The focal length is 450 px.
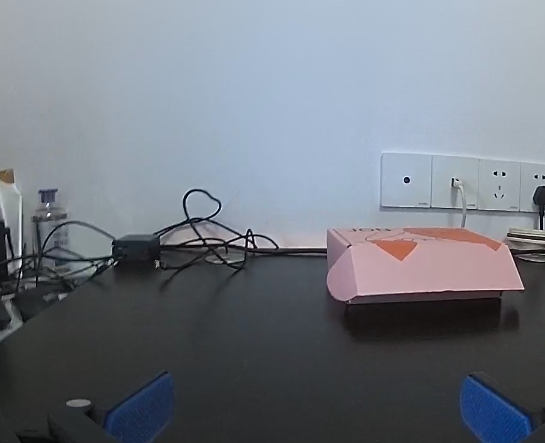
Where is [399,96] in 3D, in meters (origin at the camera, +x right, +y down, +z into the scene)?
(0.206, -0.211, 0.709)

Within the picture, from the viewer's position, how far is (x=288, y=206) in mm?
734

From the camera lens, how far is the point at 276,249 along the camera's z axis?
68.3 cm

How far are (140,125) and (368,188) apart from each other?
0.395 m

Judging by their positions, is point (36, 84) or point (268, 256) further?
point (36, 84)

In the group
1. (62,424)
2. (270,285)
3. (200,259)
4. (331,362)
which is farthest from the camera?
(200,259)

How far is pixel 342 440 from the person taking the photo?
20.0 centimetres

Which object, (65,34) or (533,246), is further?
(65,34)

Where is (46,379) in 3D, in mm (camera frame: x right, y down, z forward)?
(-153, 100, 260)

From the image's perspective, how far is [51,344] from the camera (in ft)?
1.053

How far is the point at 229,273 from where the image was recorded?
557 millimetres

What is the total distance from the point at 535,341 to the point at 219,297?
0.303 m

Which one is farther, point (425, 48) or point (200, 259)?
point (425, 48)

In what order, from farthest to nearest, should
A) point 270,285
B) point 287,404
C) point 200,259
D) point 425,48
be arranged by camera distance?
point 425,48, point 200,259, point 270,285, point 287,404

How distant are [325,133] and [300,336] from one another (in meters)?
0.447

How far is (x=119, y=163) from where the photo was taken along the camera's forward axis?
739 millimetres

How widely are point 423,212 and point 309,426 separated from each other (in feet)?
1.878

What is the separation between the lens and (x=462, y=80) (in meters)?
0.700

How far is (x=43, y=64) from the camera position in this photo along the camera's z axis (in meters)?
0.726

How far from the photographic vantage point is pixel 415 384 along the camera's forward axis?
253 millimetres

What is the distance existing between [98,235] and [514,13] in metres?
0.850

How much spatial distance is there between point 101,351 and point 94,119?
0.536m

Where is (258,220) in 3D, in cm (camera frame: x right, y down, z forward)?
(-2.3, -0.2, 73.8)
